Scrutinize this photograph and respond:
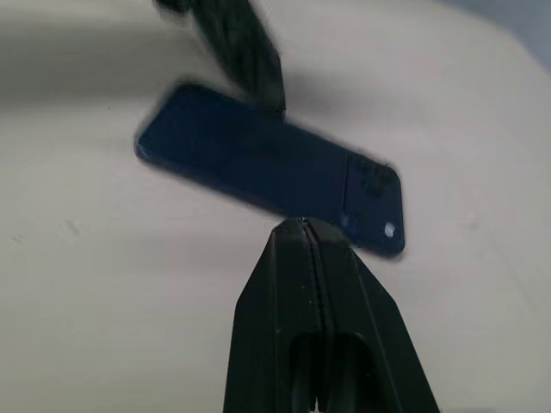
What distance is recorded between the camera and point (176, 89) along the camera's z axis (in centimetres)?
21.7

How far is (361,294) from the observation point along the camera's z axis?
65mm

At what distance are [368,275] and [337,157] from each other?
17.3cm

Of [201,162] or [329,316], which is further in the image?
[201,162]

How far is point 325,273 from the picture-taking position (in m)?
0.068

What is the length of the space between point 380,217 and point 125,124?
0.165 m

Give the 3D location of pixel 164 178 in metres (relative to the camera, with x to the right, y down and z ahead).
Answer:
(-0.059, -0.015, 0.187)

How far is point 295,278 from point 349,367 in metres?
0.018

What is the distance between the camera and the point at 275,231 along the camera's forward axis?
8.4 cm

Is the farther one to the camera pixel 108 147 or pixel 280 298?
pixel 108 147

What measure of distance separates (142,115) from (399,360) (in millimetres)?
200

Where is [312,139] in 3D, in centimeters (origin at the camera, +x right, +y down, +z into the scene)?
(2.9, -4.6, 23.7)

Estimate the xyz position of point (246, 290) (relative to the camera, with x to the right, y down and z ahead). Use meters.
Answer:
(-0.005, 0.017, 0.070)

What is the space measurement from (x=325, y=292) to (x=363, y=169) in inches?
7.32

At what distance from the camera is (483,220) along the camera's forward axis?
260 millimetres

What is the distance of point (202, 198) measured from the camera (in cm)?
18.7

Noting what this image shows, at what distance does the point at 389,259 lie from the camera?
207mm

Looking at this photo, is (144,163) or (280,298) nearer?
(280,298)

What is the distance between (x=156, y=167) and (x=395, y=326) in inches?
6.33

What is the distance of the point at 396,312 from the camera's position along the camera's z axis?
6.5cm

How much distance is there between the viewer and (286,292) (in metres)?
0.064
